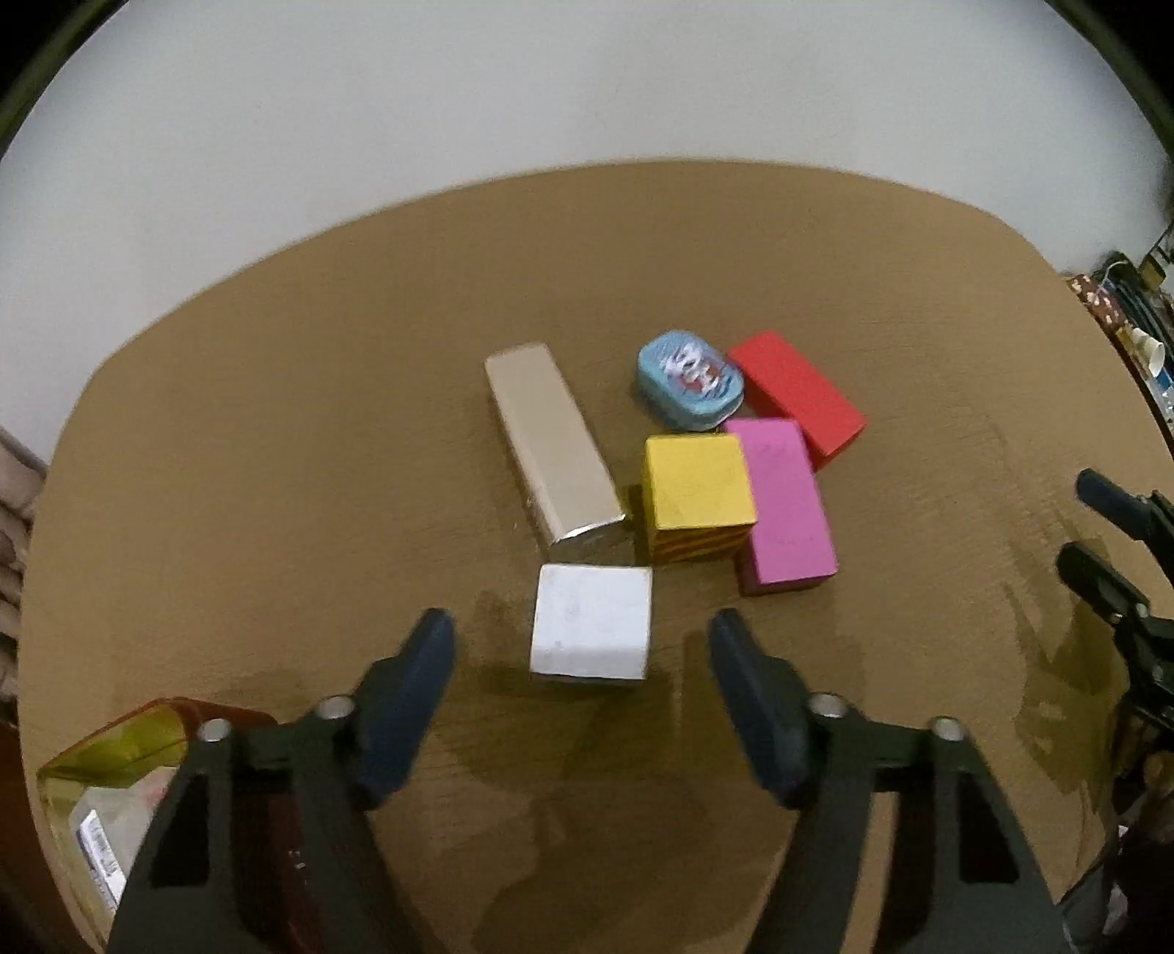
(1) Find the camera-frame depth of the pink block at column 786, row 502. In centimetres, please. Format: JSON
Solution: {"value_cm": 13.5}
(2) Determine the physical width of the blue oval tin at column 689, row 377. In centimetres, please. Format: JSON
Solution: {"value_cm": 4.1}
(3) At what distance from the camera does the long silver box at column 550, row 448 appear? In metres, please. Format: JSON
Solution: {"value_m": 0.147}
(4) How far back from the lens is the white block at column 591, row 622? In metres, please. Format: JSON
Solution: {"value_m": 0.109}
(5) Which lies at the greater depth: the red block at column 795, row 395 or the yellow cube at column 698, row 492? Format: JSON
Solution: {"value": "red block"}
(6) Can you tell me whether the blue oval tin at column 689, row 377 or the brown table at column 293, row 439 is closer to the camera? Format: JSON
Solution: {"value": "blue oval tin"}
